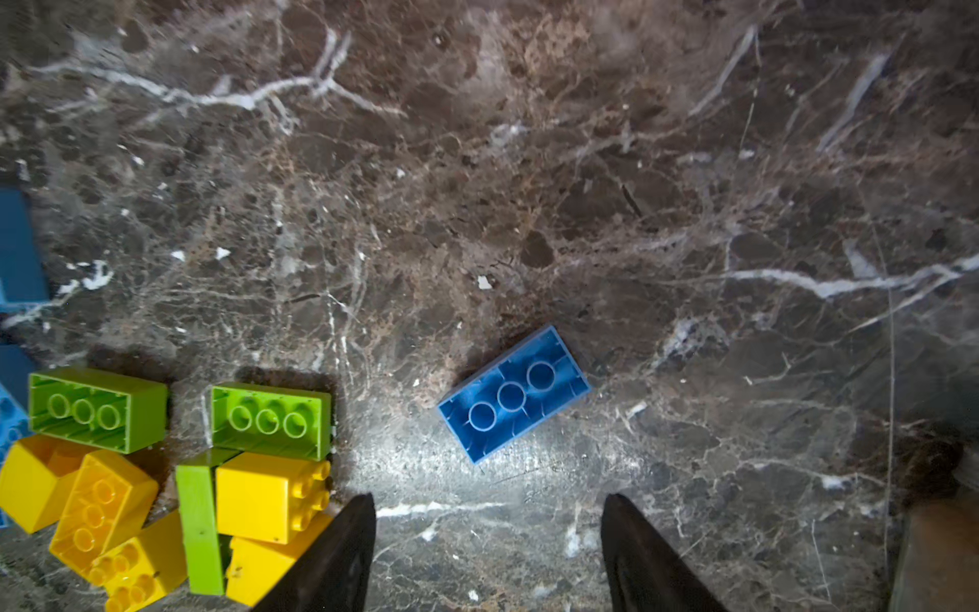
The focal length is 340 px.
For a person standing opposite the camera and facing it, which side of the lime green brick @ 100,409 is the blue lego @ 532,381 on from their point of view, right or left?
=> Left.
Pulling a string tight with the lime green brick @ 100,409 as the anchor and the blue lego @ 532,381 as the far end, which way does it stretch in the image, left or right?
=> Right.
